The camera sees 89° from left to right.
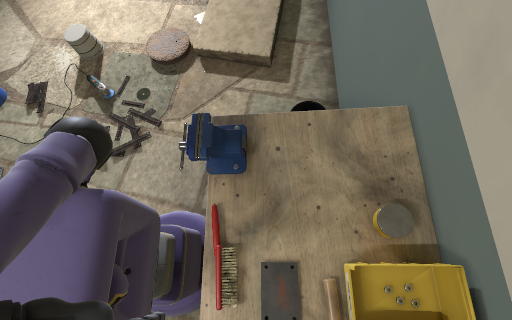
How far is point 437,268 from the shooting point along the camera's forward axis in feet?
2.184

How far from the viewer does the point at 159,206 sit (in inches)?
69.54

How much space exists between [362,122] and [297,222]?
0.384 meters

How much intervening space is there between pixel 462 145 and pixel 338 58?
141.1 cm

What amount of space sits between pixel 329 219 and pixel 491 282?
0.357 meters

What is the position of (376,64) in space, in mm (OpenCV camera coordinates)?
(515, -408, 1117)

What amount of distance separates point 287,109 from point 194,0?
140.6 cm

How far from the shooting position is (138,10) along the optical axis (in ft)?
7.861

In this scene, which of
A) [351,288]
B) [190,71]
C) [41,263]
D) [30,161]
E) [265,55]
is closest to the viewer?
[30,161]

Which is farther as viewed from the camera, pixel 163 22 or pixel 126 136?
pixel 163 22

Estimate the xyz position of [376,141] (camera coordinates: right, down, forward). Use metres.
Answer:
(0.376, -0.058, 0.818)

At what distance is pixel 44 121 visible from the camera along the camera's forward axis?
2.103 metres

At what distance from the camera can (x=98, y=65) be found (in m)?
2.235

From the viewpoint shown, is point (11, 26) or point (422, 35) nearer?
point (422, 35)

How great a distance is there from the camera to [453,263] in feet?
2.127

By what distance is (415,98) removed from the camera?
31.63 inches

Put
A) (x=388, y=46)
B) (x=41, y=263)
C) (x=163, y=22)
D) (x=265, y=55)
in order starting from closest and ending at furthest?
(x=41, y=263), (x=388, y=46), (x=265, y=55), (x=163, y=22)

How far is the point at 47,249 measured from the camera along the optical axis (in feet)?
1.782

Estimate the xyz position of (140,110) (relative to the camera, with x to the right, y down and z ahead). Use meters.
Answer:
(-0.899, -0.385, 2.036)

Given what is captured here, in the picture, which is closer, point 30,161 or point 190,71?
point 30,161

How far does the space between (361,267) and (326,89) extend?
58.08 inches

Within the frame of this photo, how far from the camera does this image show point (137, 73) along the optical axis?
2158mm

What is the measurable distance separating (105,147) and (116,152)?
1.702 meters
